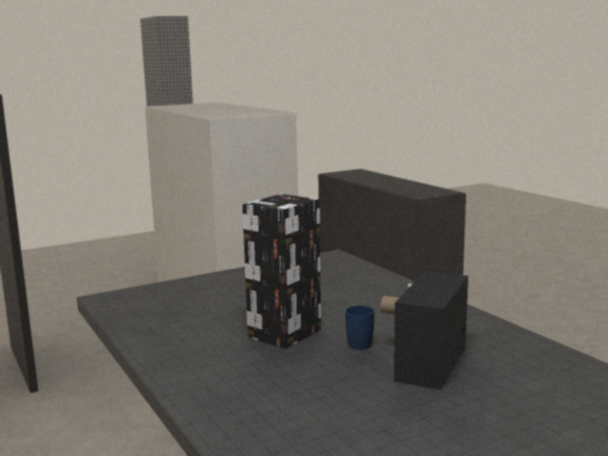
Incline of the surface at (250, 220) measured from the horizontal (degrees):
90°
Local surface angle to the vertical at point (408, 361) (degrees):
0°
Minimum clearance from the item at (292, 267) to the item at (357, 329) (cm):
6.4 cm
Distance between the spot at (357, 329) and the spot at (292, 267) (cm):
14.0 cm
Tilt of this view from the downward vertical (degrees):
76°
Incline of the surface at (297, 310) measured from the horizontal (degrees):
90°
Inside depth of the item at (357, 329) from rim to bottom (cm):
5.4 cm
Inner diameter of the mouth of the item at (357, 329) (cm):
4.3 cm
